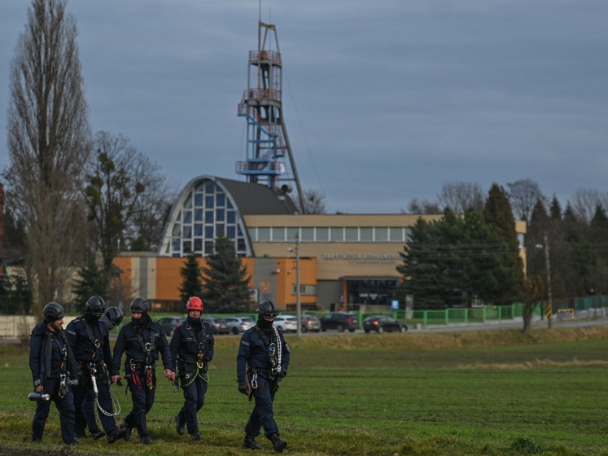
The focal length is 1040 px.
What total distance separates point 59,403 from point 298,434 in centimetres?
351

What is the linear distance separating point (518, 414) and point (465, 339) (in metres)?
47.5

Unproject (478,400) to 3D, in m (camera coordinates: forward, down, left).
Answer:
(24.55, 4.06, -4.13)

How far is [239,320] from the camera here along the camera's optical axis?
73207 mm

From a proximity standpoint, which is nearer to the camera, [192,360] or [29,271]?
[192,360]

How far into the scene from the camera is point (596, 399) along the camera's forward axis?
83.1 ft

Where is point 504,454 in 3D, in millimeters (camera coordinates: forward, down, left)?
(13245, 2887, -2550)

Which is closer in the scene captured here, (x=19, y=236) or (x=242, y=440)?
(x=242, y=440)

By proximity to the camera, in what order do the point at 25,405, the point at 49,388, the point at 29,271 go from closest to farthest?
the point at 49,388
the point at 25,405
the point at 29,271

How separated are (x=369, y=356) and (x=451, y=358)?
426 centimetres

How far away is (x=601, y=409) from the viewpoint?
22.3 meters

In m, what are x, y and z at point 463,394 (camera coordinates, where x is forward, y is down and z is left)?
(26.67, 4.27, -4.09)

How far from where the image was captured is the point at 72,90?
6053cm

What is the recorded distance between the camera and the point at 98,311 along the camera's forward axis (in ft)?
48.7

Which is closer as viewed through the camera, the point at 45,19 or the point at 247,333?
the point at 247,333

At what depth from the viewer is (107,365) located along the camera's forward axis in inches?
587

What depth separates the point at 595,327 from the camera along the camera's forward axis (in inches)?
3093

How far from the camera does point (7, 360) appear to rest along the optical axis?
48.9 m

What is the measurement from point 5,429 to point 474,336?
182 ft

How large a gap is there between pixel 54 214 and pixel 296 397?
36.9 metres

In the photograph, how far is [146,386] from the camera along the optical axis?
14.7 metres

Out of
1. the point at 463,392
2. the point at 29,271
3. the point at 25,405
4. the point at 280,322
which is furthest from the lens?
the point at 280,322

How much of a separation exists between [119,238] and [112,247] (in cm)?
160
